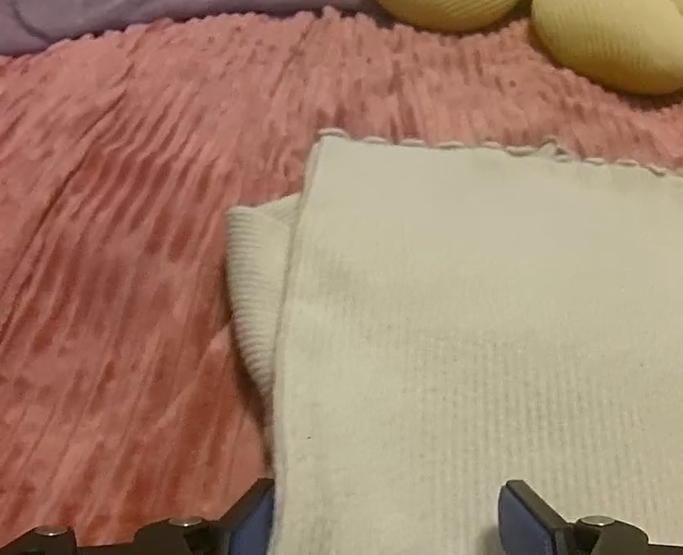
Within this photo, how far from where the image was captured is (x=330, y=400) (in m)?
0.186

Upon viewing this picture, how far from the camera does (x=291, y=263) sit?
0.232 meters

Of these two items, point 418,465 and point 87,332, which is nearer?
point 418,465

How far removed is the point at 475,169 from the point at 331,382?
159 millimetres

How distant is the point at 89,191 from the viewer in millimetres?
311

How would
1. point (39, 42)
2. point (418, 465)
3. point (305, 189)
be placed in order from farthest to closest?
point (39, 42), point (305, 189), point (418, 465)

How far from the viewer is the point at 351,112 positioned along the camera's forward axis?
36.7 cm

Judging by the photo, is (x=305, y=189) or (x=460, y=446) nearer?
(x=460, y=446)

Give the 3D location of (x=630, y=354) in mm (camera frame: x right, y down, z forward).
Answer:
(107, 27, 208)

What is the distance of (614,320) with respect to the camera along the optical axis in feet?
0.727

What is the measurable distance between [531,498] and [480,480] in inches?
1.82

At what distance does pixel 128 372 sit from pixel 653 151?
1.119 ft

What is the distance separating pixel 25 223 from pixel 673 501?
1.022 ft

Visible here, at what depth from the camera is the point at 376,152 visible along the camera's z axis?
310 millimetres

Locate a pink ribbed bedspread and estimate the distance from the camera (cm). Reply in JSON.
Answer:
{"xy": [2, 313], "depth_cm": 24.5}

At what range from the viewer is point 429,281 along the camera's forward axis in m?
0.229

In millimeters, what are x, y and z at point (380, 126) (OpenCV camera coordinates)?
(22, -90, 356)

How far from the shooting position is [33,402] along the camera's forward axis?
0.219m
